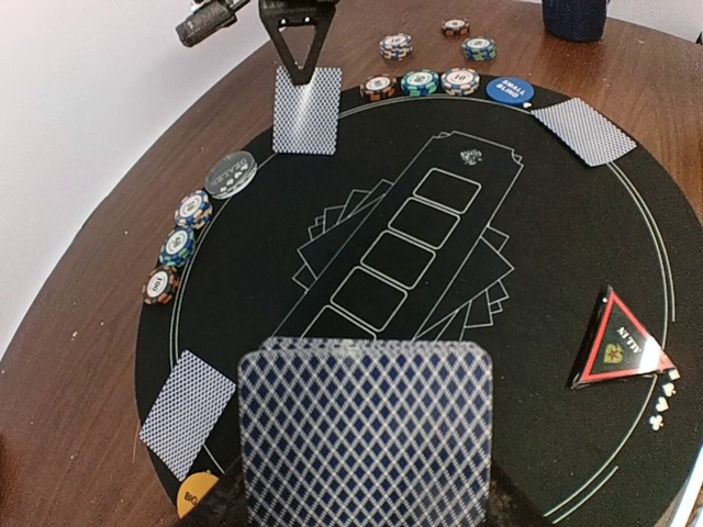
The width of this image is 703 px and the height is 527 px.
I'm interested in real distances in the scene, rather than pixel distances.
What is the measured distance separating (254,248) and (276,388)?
0.244m

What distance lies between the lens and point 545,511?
0.154 metres

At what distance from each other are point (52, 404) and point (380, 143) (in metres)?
0.447

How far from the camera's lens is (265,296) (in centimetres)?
27.5

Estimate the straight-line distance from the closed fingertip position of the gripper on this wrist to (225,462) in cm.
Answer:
17.1

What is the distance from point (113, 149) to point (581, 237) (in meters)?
0.614

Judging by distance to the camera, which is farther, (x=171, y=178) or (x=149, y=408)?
(x=171, y=178)

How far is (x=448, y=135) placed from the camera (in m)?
0.308

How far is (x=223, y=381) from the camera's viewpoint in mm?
247

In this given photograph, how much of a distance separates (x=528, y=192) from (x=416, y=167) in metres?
0.095

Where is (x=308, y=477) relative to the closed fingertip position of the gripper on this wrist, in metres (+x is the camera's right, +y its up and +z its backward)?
(-0.013, 0.009, 0.021)

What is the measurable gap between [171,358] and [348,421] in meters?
0.253

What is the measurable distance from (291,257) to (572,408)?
0.225 meters

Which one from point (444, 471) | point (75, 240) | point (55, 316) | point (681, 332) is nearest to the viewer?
point (444, 471)

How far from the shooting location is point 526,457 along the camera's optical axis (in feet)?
0.564

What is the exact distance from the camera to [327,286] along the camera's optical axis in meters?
0.264

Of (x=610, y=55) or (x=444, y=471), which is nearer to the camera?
(x=444, y=471)

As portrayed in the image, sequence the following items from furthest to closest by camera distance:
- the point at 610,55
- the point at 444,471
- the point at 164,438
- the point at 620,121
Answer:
the point at 610,55 → the point at 620,121 → the point at 164,438 → the point at 444,471

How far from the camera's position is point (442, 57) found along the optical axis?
388 millimetres

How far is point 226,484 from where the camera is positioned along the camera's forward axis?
70 mm

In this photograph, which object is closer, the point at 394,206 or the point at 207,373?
the point at 207,373

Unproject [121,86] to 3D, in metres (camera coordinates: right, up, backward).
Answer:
(-0.367, 0.289, -0.434)

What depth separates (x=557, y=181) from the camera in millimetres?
253

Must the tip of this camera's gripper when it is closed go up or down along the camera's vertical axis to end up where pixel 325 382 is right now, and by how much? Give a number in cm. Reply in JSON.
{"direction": "up", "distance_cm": 3.0}

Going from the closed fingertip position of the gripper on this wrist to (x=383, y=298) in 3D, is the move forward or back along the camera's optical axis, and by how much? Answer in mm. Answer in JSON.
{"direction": "forward", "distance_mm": 154}

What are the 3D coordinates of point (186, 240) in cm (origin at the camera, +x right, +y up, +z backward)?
(-16.3, 3.2, -31.8)

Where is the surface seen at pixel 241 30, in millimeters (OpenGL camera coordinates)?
(-219, 447, -551)
